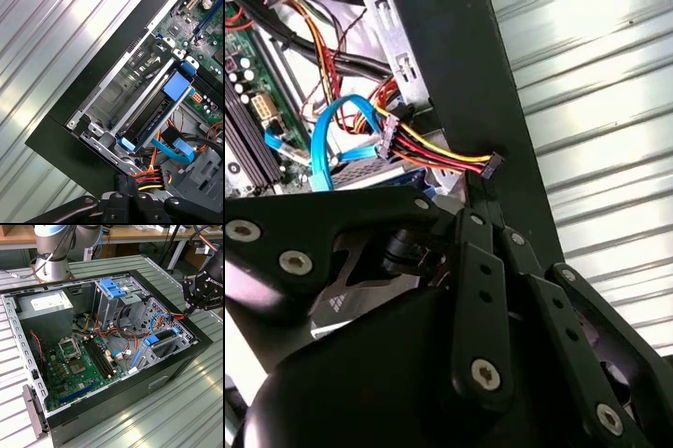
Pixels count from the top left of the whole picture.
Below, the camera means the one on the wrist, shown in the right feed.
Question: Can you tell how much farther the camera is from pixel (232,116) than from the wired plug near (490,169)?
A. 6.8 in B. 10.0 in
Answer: A

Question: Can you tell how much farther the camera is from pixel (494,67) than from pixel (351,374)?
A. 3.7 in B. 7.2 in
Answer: A

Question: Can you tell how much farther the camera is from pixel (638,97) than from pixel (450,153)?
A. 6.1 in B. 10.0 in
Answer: A

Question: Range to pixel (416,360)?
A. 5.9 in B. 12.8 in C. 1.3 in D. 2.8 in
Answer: D

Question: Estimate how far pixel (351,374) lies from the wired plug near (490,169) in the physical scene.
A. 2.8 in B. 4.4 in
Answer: B

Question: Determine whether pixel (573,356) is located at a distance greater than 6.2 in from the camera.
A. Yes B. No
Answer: B

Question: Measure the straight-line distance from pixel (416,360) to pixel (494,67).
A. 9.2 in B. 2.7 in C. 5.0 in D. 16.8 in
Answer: C

